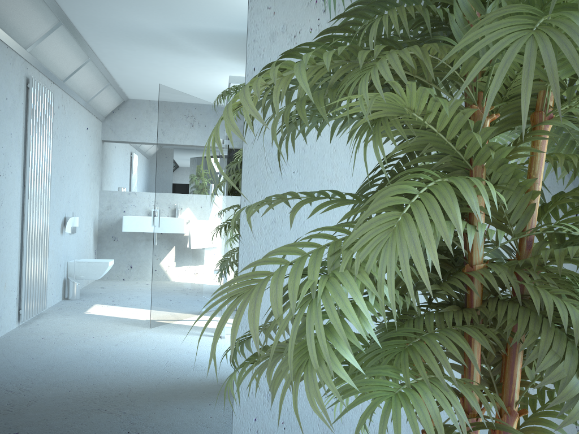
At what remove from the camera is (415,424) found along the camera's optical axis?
1.97 feet

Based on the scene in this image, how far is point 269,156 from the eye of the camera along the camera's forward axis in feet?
6.17

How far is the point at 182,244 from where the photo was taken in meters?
1.85

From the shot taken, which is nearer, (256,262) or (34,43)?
(256,262)

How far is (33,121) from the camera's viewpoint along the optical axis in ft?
5.81

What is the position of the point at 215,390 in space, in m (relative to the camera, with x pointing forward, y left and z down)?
(1.88, 0.28, 0.65)

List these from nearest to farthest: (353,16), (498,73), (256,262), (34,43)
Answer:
(498,73)
(256,262)
(353,16)
(34,43)

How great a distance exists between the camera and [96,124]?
5.91 ft

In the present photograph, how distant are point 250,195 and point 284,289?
49.0 inches

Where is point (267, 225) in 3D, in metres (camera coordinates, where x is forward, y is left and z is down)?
(1.88, 0.08, 0.03)

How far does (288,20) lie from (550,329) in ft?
5.03

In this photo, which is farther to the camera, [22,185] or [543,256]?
[22,185]

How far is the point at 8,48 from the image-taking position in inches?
69.0

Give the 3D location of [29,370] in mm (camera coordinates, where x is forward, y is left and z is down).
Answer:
(1777, 923, 546)

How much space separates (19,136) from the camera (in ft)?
5.78

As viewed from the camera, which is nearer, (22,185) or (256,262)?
(256,262)

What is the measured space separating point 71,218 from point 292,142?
103 cm

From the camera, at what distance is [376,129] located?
2.49 ft

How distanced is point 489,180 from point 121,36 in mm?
1484

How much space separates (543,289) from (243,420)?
1.43 metres

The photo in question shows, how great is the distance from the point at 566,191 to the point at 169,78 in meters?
1.65

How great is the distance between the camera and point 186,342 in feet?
6.10

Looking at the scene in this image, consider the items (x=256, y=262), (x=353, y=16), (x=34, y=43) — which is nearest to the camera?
(x=256, y=262)
